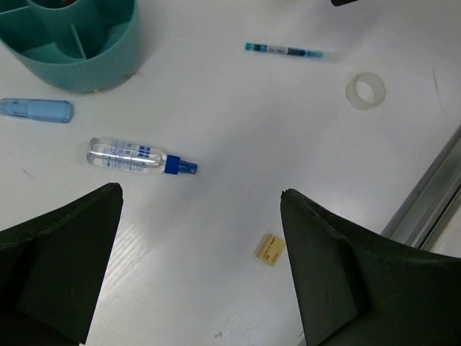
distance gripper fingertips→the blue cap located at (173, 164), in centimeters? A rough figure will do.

I estimate 23 centimeters.

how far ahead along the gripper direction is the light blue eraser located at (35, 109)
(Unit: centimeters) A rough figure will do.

About 20 centimeters along the axis.

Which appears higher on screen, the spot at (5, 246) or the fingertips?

The fingertips are higher in the image.

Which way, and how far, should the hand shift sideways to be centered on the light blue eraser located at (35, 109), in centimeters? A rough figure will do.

21 centimeters left, more or less.

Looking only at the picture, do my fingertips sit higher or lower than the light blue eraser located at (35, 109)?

In the picture, the fingertips appear lower than the light blue eraser located at (35, 109).

